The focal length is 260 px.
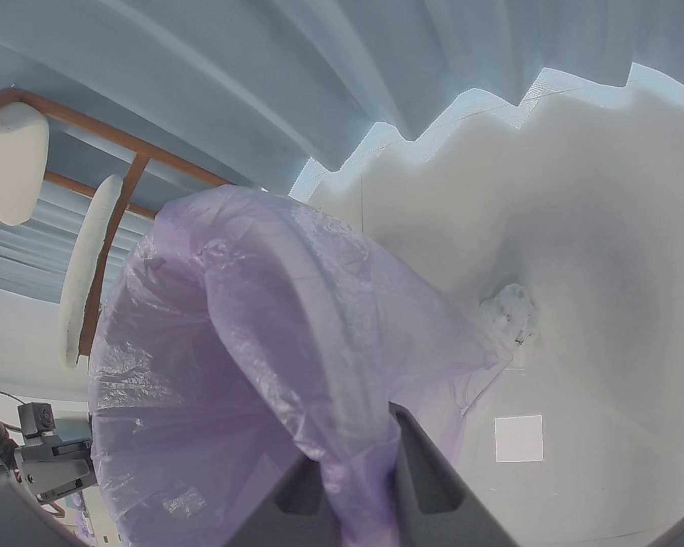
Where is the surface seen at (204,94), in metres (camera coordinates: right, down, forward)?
(-0.289, -0.362, 0.444)

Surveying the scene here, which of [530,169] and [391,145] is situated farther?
[391,145]

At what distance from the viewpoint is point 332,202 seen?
0.654m

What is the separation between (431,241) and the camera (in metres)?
0.465

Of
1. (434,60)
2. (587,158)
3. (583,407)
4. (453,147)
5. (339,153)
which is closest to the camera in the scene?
(583,407)

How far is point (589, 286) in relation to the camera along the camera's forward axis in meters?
0.283

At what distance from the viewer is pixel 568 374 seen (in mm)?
277

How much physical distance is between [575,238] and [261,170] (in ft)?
2.306

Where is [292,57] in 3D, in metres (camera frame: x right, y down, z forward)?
(-0.100, -0.394, 0.399)

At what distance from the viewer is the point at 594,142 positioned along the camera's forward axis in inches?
11.93

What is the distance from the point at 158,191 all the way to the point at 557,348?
3.298 ft

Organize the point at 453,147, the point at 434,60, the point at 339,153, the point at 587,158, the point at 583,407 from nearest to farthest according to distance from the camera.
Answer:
the point at 583,407 → the point at 587,158 → the point at 434,60 → the point at 453,147 → the point at 339,153

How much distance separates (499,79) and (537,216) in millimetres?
272

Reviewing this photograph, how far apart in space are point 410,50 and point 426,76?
66 mm

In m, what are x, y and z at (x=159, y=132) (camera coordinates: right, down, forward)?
(-0.380, -0.287, 0.445)

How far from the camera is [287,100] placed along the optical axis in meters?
0.460

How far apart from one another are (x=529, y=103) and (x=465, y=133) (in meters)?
0.154

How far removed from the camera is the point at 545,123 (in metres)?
0.368

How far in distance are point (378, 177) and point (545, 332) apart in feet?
1.526

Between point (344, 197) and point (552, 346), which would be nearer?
point (552, 346)

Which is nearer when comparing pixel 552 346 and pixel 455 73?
pixel 552 346

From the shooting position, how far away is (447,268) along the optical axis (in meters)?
0.434

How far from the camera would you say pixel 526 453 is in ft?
0.927
